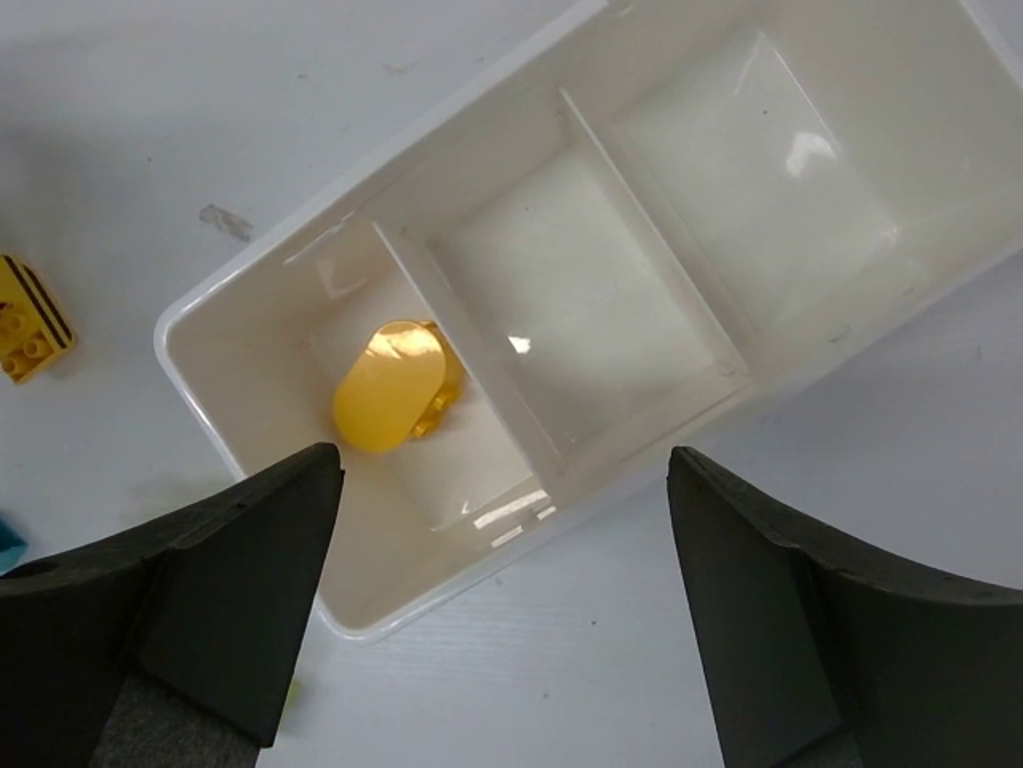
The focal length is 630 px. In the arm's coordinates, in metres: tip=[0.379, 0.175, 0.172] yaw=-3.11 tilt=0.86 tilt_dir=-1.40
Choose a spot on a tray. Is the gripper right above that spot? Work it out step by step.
Tray: pixel (576, 304)
Where the gripper would land: (567, 412)
Error right in the picture: about 0.004 m
Error up in the picture: about 0.050 m
Picture right, in the arm's axes = (cos(yaw), sin(yaw)) = (cos(-3.11), sin(-3.11)) = (-1.000, -0.032)
Picture up, in the arm's axes = (-sin(yaw), cos(yaw)) = (0.032, -1.000)
Move = error right * picture right + error up * picture up = 0.004 * (-1.000, -0.032) + 0.050 * (0.032, -1.000) = (-0.002, -0.050) m
Target = tip + move = (0.379, 0.175) + (-0.002, -0.050) = (0.377, 0.125) m
Length of the move = sqrt((-0.002)^2 + (-0.050)^2) = 0.050 m
Lined up (within 0.02 m)? 0.050 >= 0.02, so no
